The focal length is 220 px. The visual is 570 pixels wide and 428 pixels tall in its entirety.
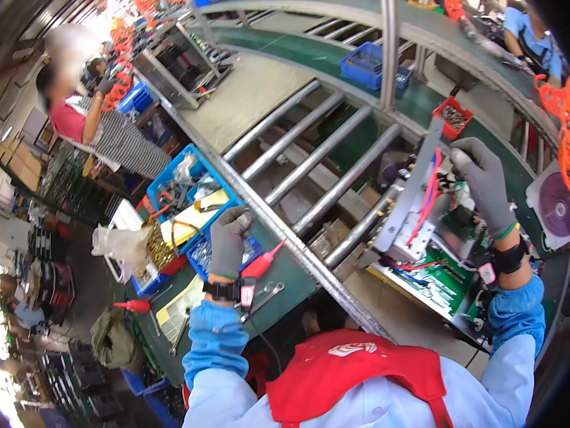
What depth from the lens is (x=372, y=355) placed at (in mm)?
233

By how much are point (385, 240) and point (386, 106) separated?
0.724 meters

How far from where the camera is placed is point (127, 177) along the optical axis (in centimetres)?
154.3

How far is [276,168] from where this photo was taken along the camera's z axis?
4.276ft

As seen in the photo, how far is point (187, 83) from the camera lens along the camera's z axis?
0.924 meters

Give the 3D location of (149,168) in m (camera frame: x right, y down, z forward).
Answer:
(-0.799, -0.270, 1.093)

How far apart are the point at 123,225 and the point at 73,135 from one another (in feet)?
1.760

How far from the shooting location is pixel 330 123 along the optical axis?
5.295 ft

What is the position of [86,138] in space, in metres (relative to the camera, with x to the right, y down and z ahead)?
(-0.925, -0.354, 0.659)

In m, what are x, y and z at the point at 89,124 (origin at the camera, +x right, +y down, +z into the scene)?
(-0.914, -0.424, 0.652)

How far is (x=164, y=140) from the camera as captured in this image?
60.55 inches

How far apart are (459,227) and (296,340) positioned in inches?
47.72

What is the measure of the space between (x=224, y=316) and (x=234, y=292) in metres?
0.058

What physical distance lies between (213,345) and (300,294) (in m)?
0.340

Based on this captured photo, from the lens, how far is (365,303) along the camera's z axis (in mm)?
572

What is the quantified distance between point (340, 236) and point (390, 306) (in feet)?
1.469

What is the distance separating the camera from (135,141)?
990 mm

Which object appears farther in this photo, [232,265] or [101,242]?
[101,242]

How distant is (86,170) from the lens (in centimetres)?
138.1
